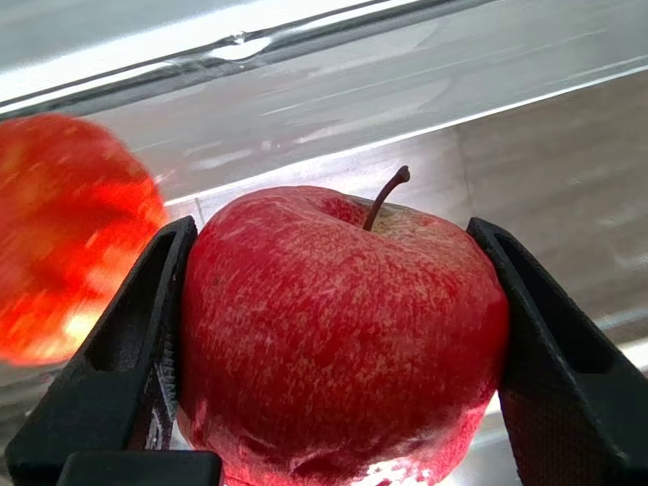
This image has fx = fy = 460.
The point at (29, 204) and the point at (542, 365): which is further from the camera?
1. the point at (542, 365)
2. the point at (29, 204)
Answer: 2
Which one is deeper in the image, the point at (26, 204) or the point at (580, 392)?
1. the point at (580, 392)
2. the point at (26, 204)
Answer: 2
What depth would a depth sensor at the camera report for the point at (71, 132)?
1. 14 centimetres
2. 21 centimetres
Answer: 1
